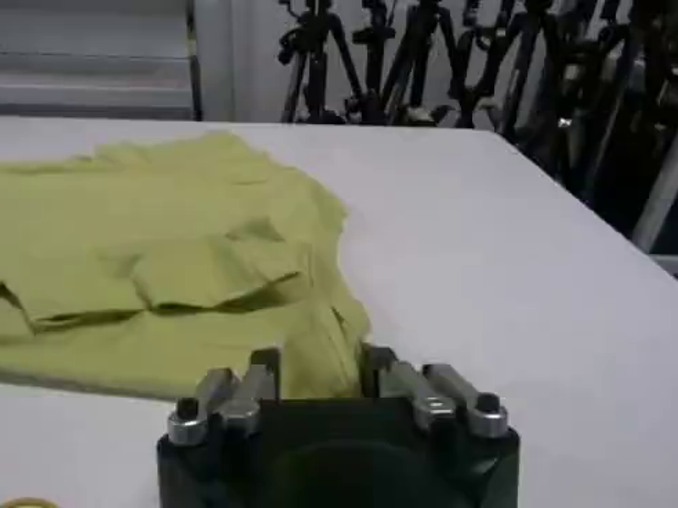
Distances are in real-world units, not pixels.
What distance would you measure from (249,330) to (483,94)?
126.2 cm

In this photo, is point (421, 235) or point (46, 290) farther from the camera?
point (421, 235)

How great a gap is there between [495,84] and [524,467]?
135.1cm

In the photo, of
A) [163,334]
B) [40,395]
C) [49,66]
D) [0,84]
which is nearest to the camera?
[40,395]

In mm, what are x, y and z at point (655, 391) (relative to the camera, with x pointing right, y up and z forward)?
(158, -69, 235)

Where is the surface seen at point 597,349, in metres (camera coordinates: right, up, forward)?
(0.143, -0.053, 0.259)

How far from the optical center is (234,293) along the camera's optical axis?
26.2cm

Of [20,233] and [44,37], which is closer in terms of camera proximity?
[20,233]

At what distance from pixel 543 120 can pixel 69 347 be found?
1.172 m

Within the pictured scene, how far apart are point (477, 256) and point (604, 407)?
0.140 m

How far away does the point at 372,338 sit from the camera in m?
0.255

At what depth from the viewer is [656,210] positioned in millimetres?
1240

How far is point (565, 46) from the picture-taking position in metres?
1.054

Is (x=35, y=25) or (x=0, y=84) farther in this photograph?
(x=35, y=25)

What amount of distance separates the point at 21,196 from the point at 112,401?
26.6 cm

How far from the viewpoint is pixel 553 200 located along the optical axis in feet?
1.434

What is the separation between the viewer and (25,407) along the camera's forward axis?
0.196m

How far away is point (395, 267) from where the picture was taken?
12.62 inches

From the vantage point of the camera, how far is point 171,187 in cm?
40.6

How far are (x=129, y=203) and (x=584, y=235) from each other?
0.376m

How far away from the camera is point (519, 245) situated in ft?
1.182

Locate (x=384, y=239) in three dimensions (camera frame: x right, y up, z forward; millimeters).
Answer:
(34, 11, 353)

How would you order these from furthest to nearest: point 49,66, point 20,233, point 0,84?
point 49,66 > point 0,84 > point 20,233
